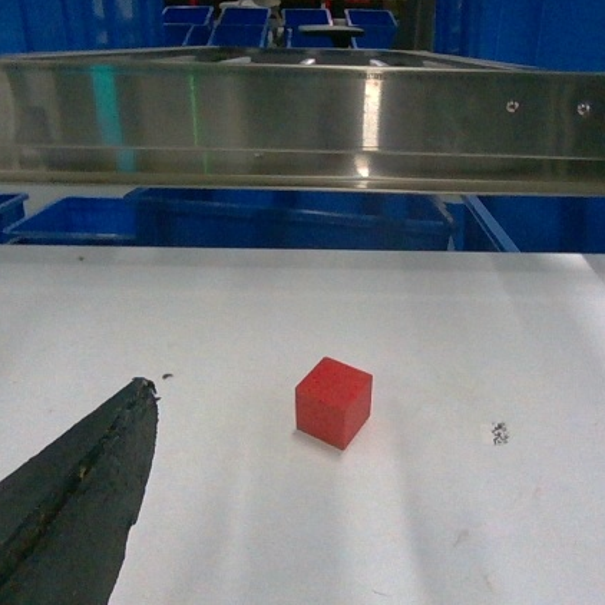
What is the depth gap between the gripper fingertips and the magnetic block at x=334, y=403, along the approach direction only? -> around 7 in
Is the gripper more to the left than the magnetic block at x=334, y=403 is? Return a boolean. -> false
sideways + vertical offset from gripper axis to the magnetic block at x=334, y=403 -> left by 1 in, down by 6 in
